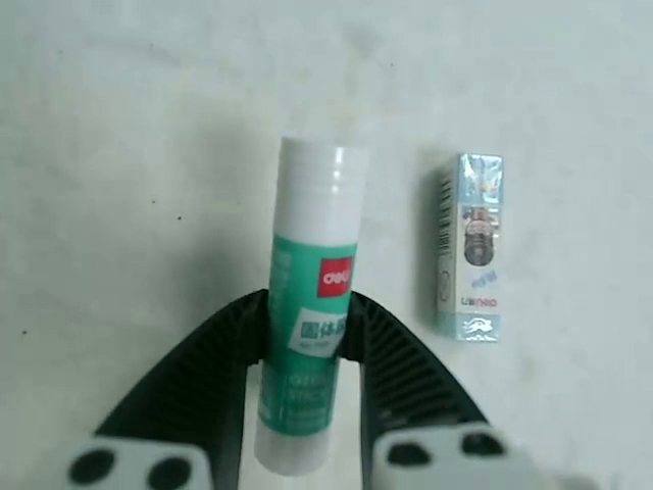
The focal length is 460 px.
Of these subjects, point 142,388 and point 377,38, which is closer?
point 142,388

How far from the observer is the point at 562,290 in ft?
0.534

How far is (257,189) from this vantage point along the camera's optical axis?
15.3 centimetres

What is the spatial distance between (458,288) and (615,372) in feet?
0.230

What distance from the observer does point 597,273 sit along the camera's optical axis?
16.5 cm

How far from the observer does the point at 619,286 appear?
0.166m

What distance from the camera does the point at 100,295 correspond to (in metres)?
0.143

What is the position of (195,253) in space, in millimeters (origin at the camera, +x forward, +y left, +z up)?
(148, 46, -3)

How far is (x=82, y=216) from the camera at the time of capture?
0.145 metres

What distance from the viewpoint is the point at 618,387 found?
0.161 m

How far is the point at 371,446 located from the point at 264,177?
0.098 meters

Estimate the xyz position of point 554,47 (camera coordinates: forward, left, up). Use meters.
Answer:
(0.173, -0.082, 0.074)

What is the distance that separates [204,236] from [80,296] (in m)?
0.041

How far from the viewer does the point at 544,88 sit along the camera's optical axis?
17.1 cm

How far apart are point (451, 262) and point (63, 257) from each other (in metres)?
0.121

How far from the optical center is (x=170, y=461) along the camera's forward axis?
75 millimetres

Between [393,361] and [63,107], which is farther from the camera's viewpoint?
[63,107]

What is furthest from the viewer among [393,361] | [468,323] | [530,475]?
[468,323]

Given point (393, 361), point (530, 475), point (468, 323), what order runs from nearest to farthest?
point (530, 475), point (393, 361), point (468, 323)

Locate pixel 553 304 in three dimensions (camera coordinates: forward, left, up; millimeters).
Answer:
(162, -76, -21)

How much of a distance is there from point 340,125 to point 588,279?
0.103 meters
